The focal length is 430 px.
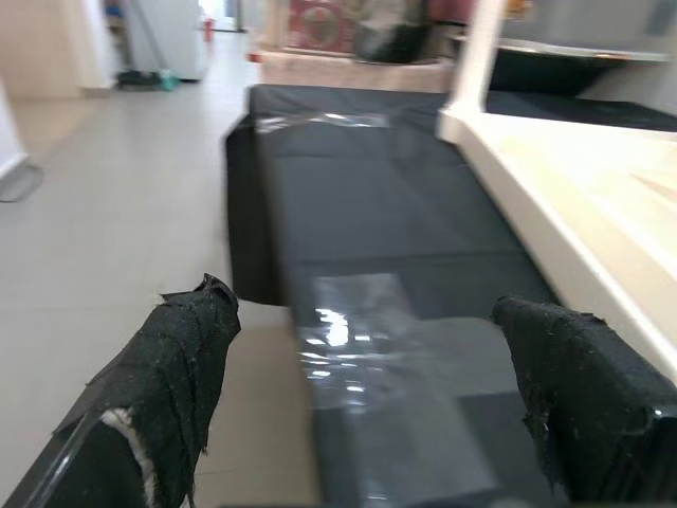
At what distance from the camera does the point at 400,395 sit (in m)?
0.196

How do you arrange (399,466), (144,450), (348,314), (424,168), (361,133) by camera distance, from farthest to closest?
(361,133)
(424,168)
(348,314)
(399,466)
(144,450)

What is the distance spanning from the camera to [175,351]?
0.071 m

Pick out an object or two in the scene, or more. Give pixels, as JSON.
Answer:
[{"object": "clear plastic wrapper", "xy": [364, 348]}]

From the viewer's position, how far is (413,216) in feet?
1.126

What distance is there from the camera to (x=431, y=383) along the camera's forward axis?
0.203m

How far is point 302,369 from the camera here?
20.8 centimetres

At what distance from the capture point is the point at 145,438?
0.063 m

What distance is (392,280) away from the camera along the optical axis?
27.1cm

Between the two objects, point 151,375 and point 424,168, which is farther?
point 424,168

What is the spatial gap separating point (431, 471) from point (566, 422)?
0.350ft

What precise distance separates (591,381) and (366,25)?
1.058 meters

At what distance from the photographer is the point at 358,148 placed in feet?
1.528

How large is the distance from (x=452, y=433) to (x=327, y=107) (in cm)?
51.1

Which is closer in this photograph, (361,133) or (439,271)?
(439,271)

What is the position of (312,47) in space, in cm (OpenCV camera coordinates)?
(-6.7, -48.8, 100.0)

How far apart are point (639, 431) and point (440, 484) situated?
120 millimetres

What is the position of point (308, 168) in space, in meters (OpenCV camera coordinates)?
(-0.031, -0.082, 0.405)
